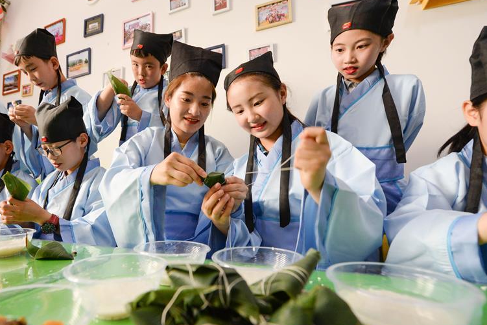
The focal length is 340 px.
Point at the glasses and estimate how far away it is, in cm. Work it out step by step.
Location: (53, 150)
Edges: (39, 153), (75, 141)
Span in the image = sqrt((75 - 39)^2 + (153 - 141)^2) = 38 px
True span ≈ 13.1 cm
Depth = focal length * true span / span in the image = 340 * 13.1 / 38 = 117.2 cm
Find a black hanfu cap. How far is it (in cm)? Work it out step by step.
Location: (365, 15)
Edges: (329, 23), (397, 8)
Span in the image = sqrt((397 - 329)^2 + (23 - 8)^2) = 70 px
True span ≈ 20.7 cm
Depth = focal length * true span / span in the image = 340 * 20.7 / 70 = 100.5 cm
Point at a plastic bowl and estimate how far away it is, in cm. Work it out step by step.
Location: (406, 301)
Edges: (327, 277), (470, 316)
Span in the image = sqrt((470 - 327)^2 + (316 - 277)^2) = 148 px
True span ≈ 18.5 cm
Depth = focal length * true span / span in the image = 340 * 18.5 / 148 = 42.5 cm
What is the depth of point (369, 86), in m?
1.088
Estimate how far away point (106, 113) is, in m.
1.557
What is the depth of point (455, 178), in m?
0.790
